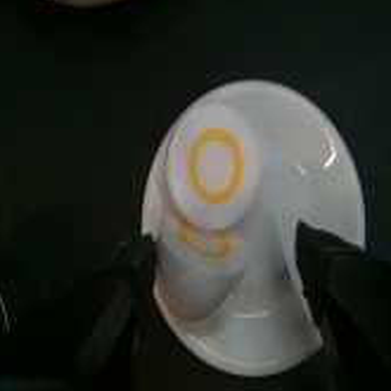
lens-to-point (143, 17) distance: 7.8 inches
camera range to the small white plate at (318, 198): 6.9 inches
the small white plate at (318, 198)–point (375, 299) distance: 3.6 inches
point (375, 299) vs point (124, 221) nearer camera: Point (375, 299)
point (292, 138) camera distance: 7.1 inches
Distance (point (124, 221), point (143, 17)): 3.2 inches
